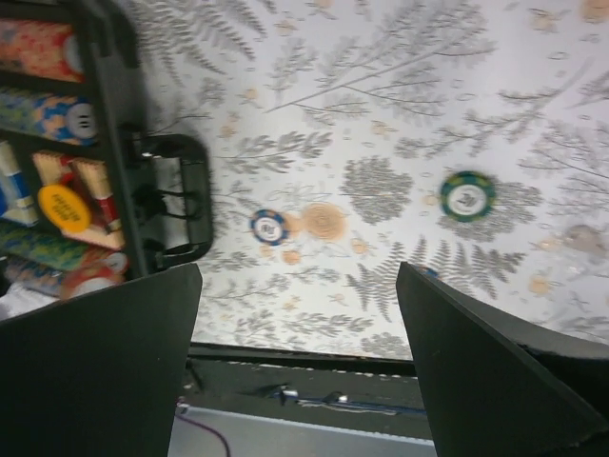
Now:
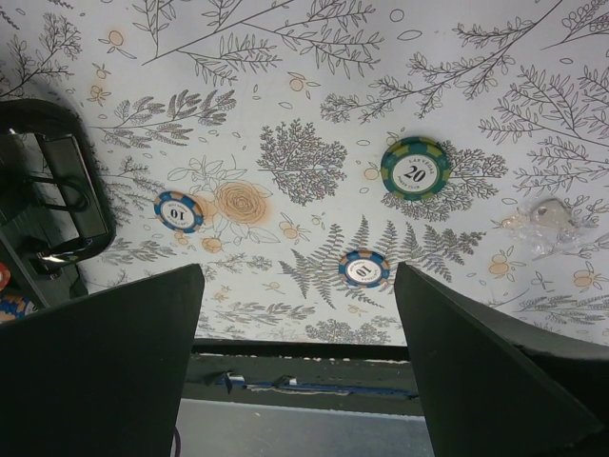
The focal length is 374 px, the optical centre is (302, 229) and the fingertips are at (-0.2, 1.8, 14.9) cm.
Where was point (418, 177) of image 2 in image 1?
[469, 203]
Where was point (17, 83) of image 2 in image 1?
[169, 123]
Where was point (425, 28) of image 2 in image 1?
[478, 92]
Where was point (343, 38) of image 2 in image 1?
[416, 98]
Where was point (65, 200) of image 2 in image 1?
[186, 211]
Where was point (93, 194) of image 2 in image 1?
[207, 208]
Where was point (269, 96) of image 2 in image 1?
[357, 137]
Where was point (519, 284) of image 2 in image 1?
[557, 303]
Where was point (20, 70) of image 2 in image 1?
[174, 115]
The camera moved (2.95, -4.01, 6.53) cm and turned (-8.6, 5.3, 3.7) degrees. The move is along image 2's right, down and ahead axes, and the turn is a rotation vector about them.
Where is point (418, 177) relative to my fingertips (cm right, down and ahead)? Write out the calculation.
In image 1: (469, 203)
Lens distortion: small
Corrected for the turn = (469, 203) rotated by (8.6, -5.3, -3.7) degrees = (429, 138)
Parallax in y = 138 − 177 = -39 px
Pixels from centre = 138 − 229 = -91 px
Depth = (focal length × move down − pixels from centre × move ahead) / parallax = (374 × (-4.01) − (-91) × 6.53) / (-39) = (-1499.74 − (-594.23)) / (-39) = -905.51 / (-39) = 23.2 cm
Right of the camera = (x − centre x) × depth / focal length = (418 − 302) × 23.2 / 374 = 7.2 cm
Down from the camera = (y − centre y) × depth / focal length = (177 − 229) × 23.2 / 374 = -3.2 cm
From the fingertips = (right, down, depth) − fingertips = (7.2, -3.2, 23.2) − (-0.2, 1.8, 14.9) = (7.4, -5.0, 8.3) cm
Between the fingers? no
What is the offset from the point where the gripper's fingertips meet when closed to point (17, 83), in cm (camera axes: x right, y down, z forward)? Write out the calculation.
In image 1: (169, 123)
Lens distortion: small
Corrected for the turn = (169, 123) rotated by (8.6, -5.3, -3.7) degrees = (110, 64)
Parallax in x = 110 − 17 = 93 px
Pixels from centre = 110 − 302 = -192 px
Depth = (focal length × move right − pixels from centre × move ahead) / parallax = (374 × 2.95 − (-192) × 6.53) / 93 = (1103.3 − (-1253.76)) / 93 = 2357.06 / 93 = 25.3 cm
Right of the camera ≈ -19.6 cm
Down from the camera ≈ -10.0 cm
From the fingertips = (right, down, depth) − fingertips = (-19.6, -10.0, 25.3) − (-0.2, 1.8, 14.9) = (-19.4, -11.8, 10.4) cm
Between the fingers? no
